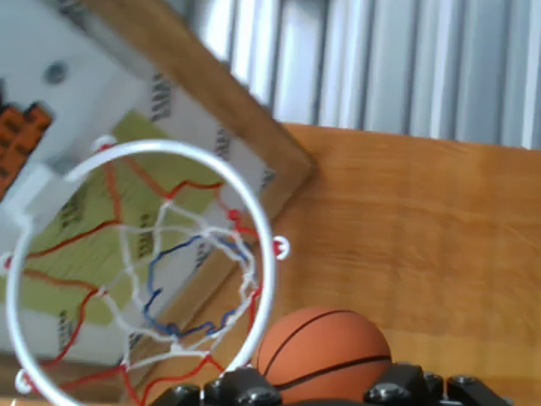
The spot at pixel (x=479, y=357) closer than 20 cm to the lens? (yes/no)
No.
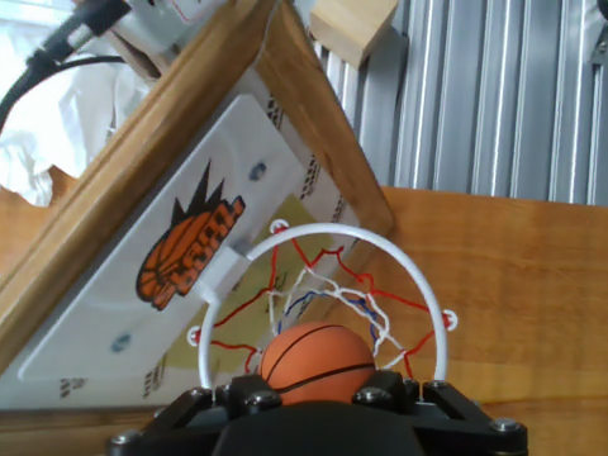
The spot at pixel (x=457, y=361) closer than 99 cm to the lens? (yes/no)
Yes.
